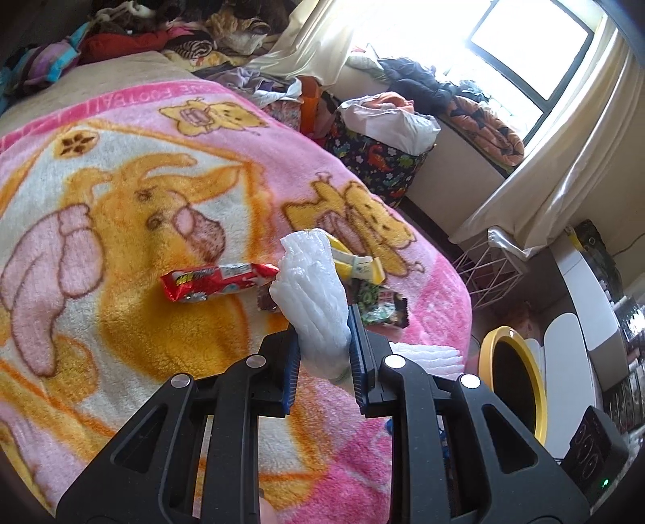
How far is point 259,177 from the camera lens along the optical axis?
13.11 inches

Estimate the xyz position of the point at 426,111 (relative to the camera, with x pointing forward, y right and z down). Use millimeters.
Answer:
(1139, 589, -816)

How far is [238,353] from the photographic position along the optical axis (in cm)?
17.2

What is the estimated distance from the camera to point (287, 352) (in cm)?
8.6

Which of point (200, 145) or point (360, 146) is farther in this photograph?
point (360, 146)

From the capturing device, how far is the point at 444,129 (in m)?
1.197

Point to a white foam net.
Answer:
(312, 298)

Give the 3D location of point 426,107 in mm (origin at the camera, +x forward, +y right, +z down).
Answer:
(1128, 589, -839)

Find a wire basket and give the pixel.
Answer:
(496, 265)

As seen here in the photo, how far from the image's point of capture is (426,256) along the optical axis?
387mm

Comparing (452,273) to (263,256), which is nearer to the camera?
(263,256)

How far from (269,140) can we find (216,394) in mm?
433

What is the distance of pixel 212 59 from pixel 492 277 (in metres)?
2.042

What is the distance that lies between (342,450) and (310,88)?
162.7 centimetres

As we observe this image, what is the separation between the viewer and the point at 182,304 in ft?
0.546

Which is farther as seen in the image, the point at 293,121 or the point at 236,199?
the point at 293,121

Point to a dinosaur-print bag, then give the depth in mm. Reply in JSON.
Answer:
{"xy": [374, 157], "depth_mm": 1079}

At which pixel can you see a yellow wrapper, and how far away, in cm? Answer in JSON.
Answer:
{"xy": [358, 265], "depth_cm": 27.2}

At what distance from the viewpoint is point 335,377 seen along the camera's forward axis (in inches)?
4.17

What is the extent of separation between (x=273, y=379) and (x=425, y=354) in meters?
0.093

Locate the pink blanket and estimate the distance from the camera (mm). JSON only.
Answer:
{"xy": [120, 201], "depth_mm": 203}

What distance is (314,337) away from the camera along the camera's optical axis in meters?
0.100

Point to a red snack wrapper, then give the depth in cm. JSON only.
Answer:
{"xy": [213, 282], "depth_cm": 17.9}
